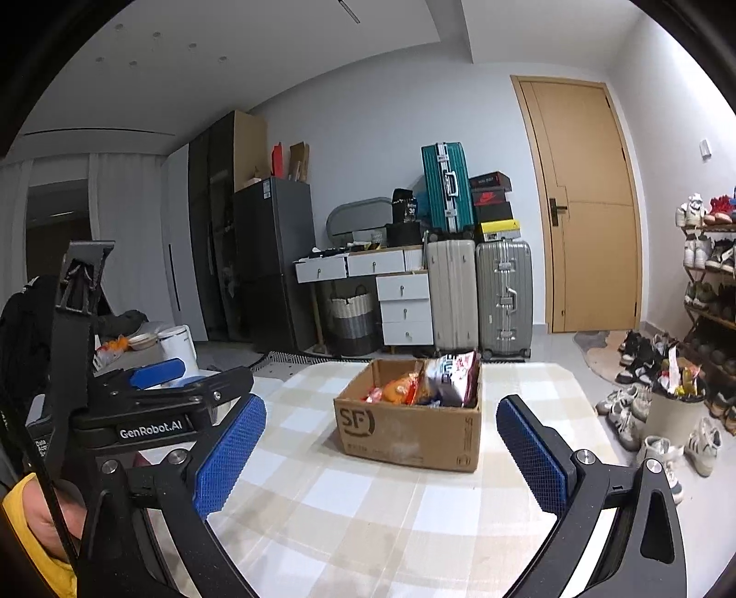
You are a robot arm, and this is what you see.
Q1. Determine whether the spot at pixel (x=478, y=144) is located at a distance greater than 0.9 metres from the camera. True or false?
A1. true

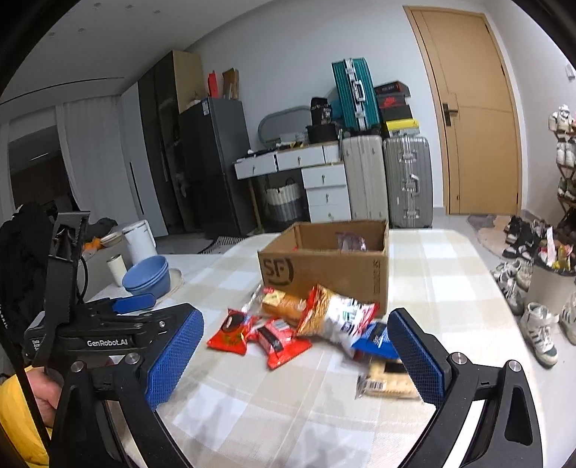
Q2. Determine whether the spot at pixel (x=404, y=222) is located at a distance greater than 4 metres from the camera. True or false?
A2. false

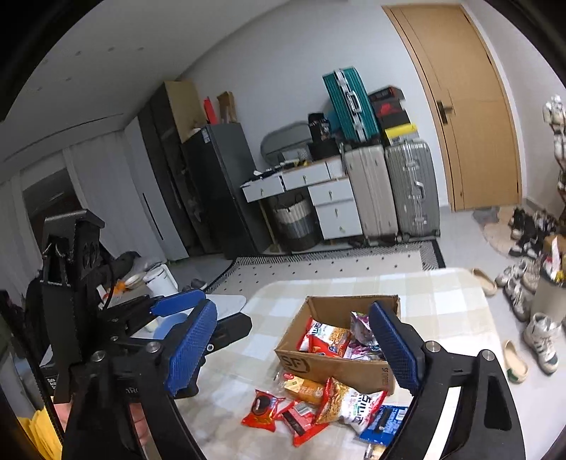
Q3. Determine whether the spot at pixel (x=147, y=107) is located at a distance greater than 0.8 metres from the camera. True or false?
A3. true

